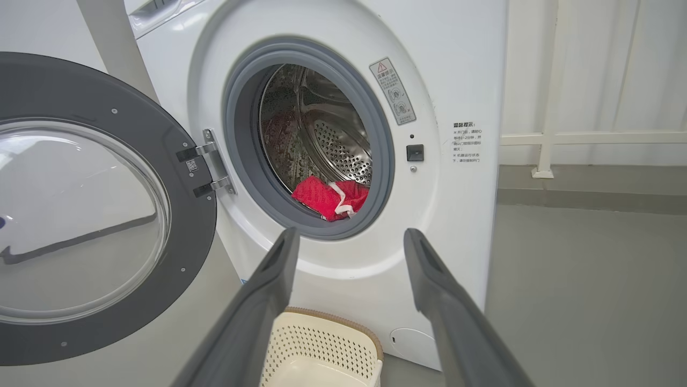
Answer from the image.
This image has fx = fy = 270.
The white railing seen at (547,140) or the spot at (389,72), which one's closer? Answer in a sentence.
Between the spot at (389,72) and the white railing seen at (547,140), the one more in the foreground is the spot at (389,72).
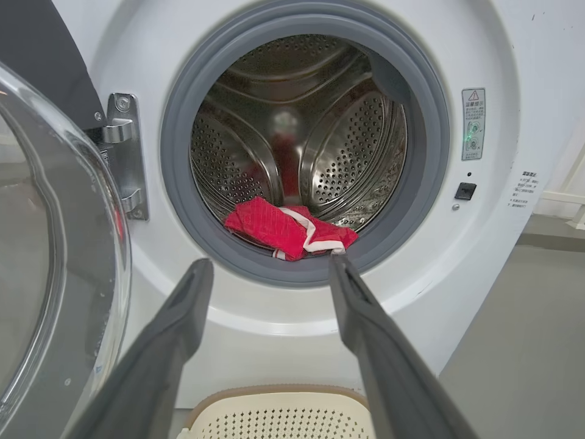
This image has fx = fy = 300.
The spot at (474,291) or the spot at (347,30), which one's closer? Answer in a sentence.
Between the spot at (347,30) and the spot at (474,291), the one more in the foreground is the spot at (347,30).
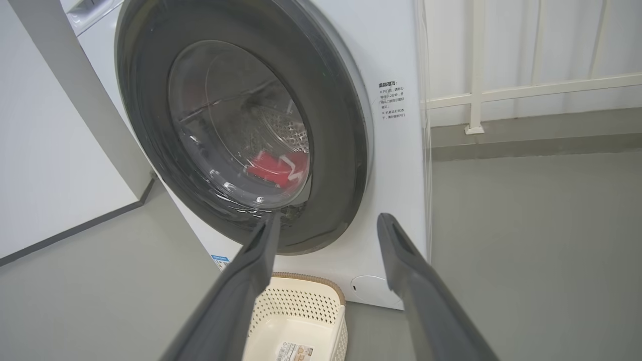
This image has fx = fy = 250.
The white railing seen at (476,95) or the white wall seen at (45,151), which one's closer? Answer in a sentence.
Between the white wall seen at (45,151) and the white railing seen at (476,95), the one more in the foreground is the white railing.
